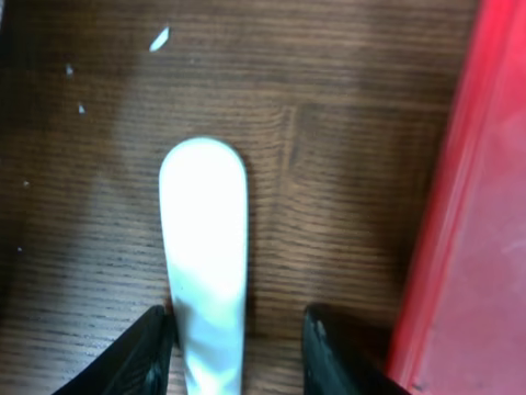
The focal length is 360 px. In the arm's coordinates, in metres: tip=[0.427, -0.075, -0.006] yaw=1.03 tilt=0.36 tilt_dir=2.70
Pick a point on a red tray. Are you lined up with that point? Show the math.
Red tray: at (491, 338)
Where the gripper would land: (234, 323)
Offset right in the picture ≈ 0.070 m
Offset up in the picture ≈ -0.004 m
Picture right, in the arm's axes = (cos(yaw), sin(yaw)) = (cos(1.03), sin(1.03)) = (0.515, 0.857)
Picture up, in the arm's axes = (-sin(yaw), cos(yaw)) = (-0.857, 0.515)
Move = offset right × picture right + offset up × picture up = 0.070 × (0.515, 0.857) + (-0.004) × (-0.857, 0.515) = (0.039, 0.058) m
Goal = tip + move = (0.427, -0.075) + (0.039, 0.058) = (0.466, -0.017) m
Length of the move = √(0.039² + 0.058²) = 0.070 m
Lined up (within 0.02 m)? 0.070 ≥ 0.02, so no
